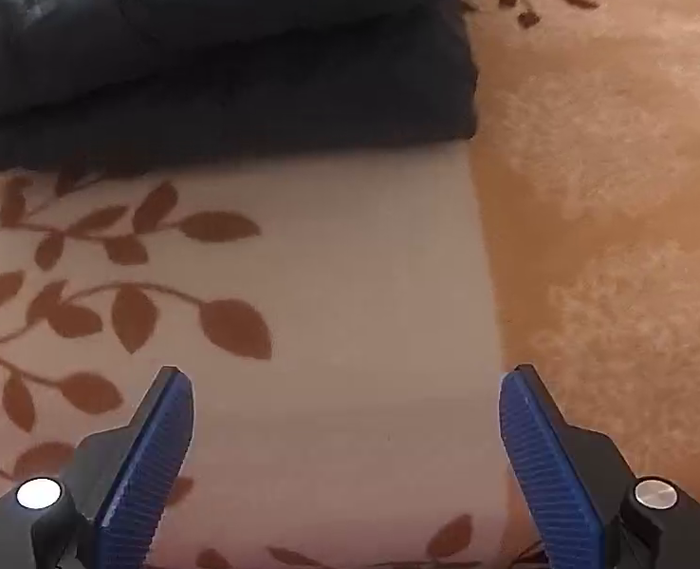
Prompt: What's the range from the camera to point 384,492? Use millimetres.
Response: 216 mm

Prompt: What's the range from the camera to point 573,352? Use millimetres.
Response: 219 mm

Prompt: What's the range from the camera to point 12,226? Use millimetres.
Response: 264 mm

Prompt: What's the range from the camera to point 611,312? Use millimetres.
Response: 226 mm

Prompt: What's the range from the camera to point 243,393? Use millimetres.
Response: 221 mm

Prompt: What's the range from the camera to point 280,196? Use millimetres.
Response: 262 mm

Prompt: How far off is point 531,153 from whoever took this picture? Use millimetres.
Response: 269 mm

